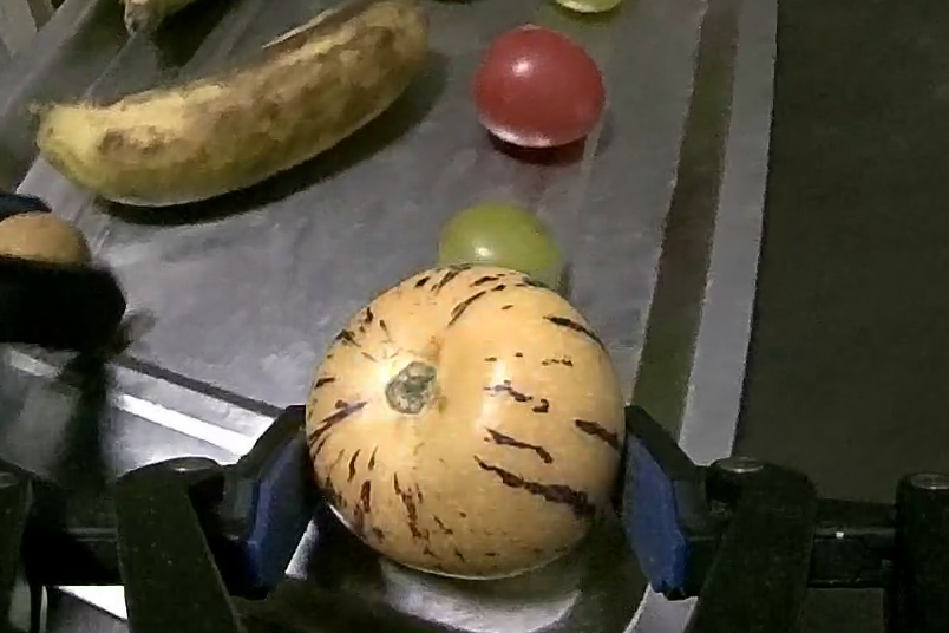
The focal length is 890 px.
Q1. Horizontal direction for moving the striped melon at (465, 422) to the metal tray at (235, 288)? (left/right)
A1. left

Q2. From the camera's point of view, does the metal tray at (235, 288) need to move closer or farther to get to the striped melon?
A2. closer

Q3. Is the striped melon wider than a width of 0.02 m?
A3. yes

